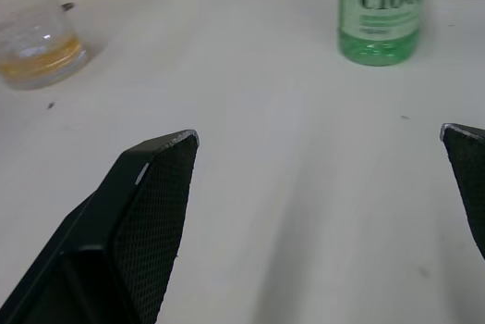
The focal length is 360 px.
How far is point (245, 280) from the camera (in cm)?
16.0
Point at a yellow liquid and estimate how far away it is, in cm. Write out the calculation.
Pixel: (25, 68)
Endpoints: (37, 54), (45, 75)
Size in the image = √((45 − 37)² + (75 − 54)²) = 22 px
Physical size ≈ 1.7 cm
Distance = focal length × physical size ÷ size in the image = 360 × 1.7 ÷ 22 = 27.8 cm
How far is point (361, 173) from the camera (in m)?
0.199
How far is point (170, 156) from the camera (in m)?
0.082
